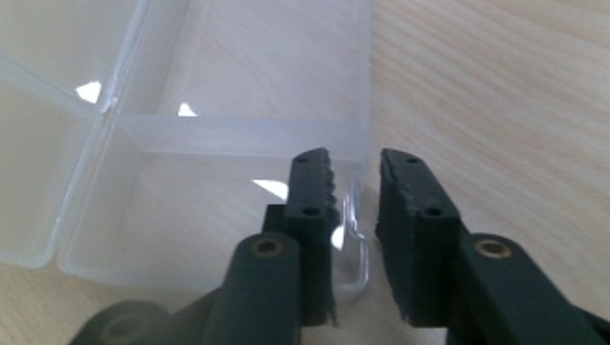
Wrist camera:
[request] Are the camera and pixel (x=475, y=156) more than 5 centimeters apart? Yes or no?
[reply] Yes.
[request] how far the case located at (x=231, y=122) from pixel (x=475, y=156)
[cm] Use a full sentence.
[reply] A string stretched from the case located at (x=231, y=122) to pixel (x=475, y=156) would measure 7.4 centimeters.
[request] Give me the depth of the case located at (x=231, y=122). [cm] Use a full sentence.
[reply] The camera is separated from the case located at (x=231, y=122) by 12.1 centimeters.
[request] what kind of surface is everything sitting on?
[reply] it's a light surface with a wood grain look.
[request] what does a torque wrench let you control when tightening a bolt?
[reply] how much torque is applied
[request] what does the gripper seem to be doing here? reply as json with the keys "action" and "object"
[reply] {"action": "reaching to grip the edge", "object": "clear plastic container"}
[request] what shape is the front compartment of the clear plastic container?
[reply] roughly rectangular
